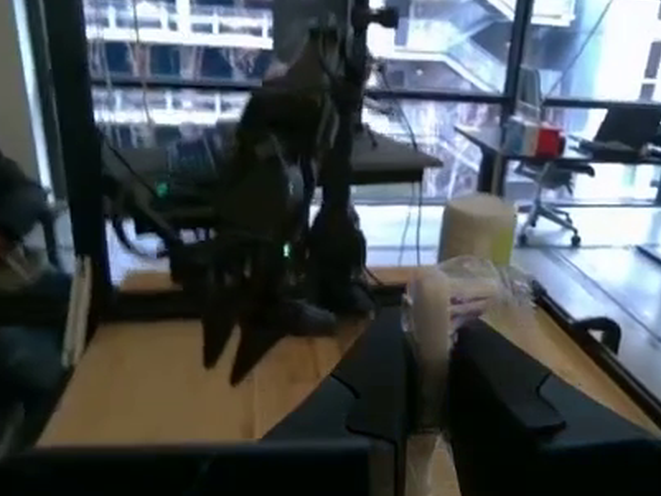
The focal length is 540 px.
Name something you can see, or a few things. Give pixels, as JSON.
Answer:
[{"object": "wrapped toothbrush", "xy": [429, 308]}]

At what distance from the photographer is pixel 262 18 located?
3488 mm

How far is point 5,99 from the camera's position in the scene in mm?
3329

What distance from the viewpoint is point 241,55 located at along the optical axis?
3565mm

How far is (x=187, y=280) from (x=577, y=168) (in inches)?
141.46

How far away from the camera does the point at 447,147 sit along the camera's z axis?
12.455 ft

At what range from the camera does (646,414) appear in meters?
0.665

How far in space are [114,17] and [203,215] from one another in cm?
290.1

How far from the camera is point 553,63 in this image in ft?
12.504

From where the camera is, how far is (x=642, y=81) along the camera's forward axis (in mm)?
3935

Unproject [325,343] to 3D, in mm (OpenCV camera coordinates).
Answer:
(-5, 144, 816)

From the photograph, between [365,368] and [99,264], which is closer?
[365,368]

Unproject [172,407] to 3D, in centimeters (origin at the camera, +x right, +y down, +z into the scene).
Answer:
(-19.2, 19.5, 67.5)

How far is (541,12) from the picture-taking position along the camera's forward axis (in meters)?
3.676

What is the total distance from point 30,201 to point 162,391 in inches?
49.50

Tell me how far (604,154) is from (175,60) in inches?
106.02

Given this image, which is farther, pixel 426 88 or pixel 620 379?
pixel 426 88

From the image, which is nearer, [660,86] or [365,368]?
[365,368]
